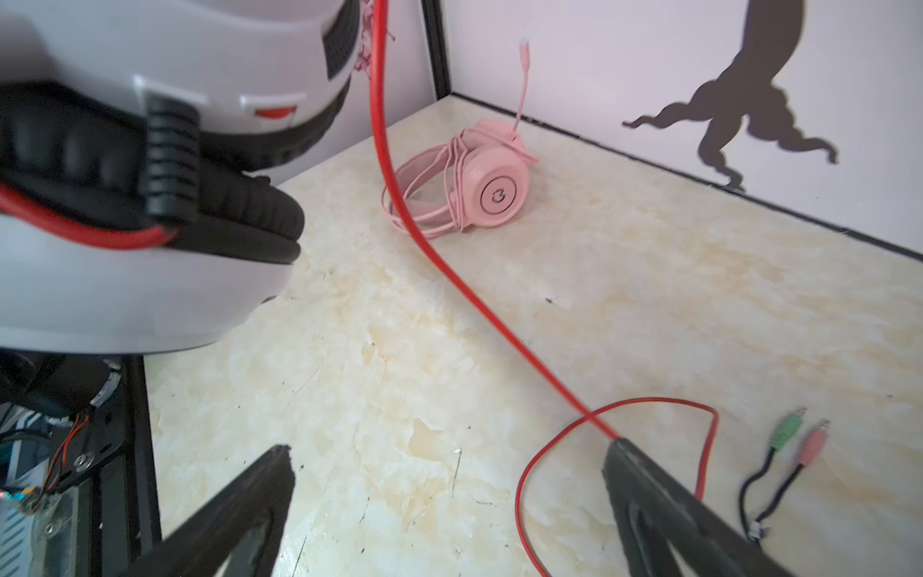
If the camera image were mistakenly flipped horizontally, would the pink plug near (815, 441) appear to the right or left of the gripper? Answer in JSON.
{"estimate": "left"}
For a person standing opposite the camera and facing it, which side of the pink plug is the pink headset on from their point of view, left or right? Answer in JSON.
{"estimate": "right"}
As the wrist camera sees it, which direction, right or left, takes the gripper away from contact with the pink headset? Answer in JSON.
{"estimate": "left"}
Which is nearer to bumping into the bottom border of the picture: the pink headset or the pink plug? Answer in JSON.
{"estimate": "the pink plug"}
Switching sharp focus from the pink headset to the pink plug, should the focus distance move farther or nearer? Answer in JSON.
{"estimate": "nearer"}
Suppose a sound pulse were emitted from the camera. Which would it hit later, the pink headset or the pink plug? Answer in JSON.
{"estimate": "the pink headset"}
